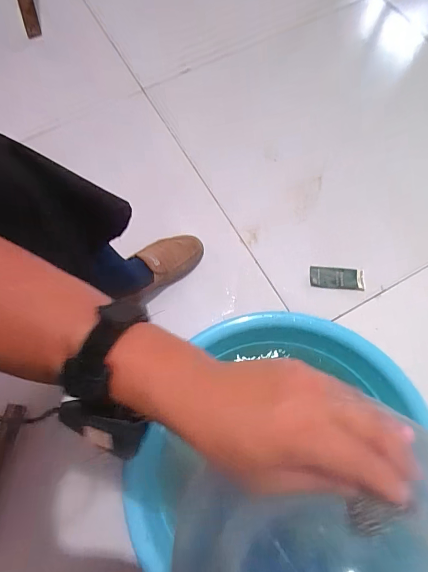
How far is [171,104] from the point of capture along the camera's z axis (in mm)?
1335

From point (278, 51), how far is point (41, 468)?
124.1 centimetres

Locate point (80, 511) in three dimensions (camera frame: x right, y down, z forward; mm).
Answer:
(-241, 408, 633)

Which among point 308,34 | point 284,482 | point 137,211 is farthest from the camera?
point 137,211

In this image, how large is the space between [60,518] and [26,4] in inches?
53.25

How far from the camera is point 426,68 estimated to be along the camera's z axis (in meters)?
1.340

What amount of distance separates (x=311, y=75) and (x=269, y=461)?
1.291 m

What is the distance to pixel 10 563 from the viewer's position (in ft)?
1.897

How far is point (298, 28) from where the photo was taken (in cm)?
108.0

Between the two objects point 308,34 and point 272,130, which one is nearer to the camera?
point 308,34

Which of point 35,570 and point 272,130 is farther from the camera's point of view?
point 272,130

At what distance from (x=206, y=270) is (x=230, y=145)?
0.701m

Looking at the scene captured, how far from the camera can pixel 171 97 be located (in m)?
1.312

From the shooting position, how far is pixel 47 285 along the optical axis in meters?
0.265

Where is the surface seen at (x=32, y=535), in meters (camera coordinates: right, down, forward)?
(-0.313, 0.430, 0.605)

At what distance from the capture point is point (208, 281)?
913mm

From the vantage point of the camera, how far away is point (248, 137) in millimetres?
1348

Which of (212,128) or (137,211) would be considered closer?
(212,128)

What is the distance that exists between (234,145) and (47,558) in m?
1.338

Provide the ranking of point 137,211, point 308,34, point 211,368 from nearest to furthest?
point 211,368 < point 308,34 < point 137,211

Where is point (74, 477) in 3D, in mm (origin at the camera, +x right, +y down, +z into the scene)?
(-258, 355, 652)

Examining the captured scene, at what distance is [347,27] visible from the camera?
1132 millimetres
